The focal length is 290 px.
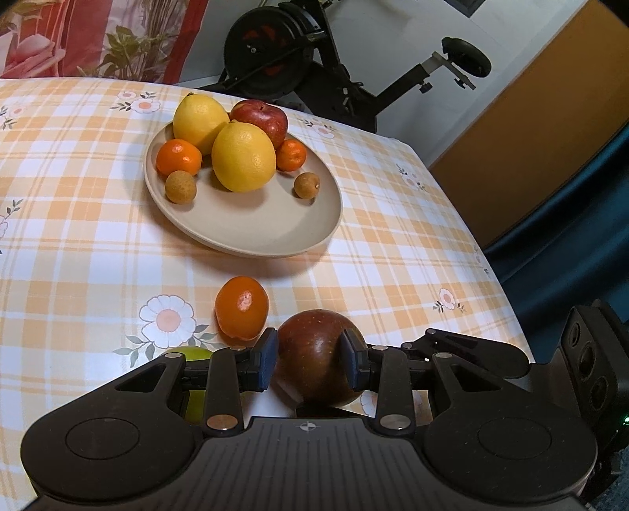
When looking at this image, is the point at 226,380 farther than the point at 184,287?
No

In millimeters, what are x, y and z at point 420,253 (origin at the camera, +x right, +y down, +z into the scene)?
(147, -16, 363)

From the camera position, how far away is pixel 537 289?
21.22 inches

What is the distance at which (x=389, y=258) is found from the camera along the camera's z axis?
32.5cm

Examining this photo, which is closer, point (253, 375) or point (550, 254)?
point (253, 375)

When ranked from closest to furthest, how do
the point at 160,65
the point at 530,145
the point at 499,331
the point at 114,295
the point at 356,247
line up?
the point at 114,295, the point at 356,247, the point at 499,331, the point at 530,145, the point at 160,65

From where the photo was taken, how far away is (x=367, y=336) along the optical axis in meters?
0.252

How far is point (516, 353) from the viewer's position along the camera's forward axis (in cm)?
17.0

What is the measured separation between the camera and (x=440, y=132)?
119.1cm

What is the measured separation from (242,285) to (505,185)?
83.9 cm

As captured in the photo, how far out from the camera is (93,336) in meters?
0.147

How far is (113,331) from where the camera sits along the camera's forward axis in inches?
6.17

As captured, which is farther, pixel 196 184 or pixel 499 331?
pixel 499 331

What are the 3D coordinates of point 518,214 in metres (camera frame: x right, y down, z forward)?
(0.638, -0.156, 0.714)

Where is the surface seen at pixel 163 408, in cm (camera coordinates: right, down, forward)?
(-3.6, 3.5, 6.1)

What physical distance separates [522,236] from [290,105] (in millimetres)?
1196

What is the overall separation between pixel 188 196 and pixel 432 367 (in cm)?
20.9

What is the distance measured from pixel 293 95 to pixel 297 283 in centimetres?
137.9

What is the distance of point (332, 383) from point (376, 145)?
467mm

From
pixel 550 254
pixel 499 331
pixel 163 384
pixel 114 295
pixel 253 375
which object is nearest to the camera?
pixel 163 384

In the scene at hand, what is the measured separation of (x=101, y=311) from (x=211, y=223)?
11.4 cm

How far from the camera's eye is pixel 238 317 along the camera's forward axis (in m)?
0.179

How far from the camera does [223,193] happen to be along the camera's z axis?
10.09 inches
